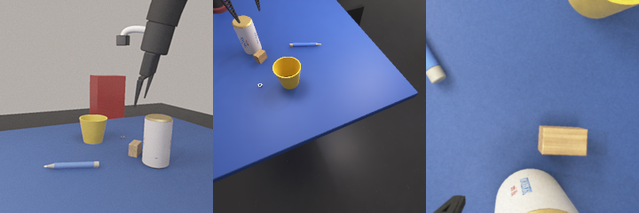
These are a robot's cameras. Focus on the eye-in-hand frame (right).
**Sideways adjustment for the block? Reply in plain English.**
Something like 1.3cm right.

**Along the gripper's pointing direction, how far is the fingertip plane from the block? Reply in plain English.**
12.0cm from the fingertips.

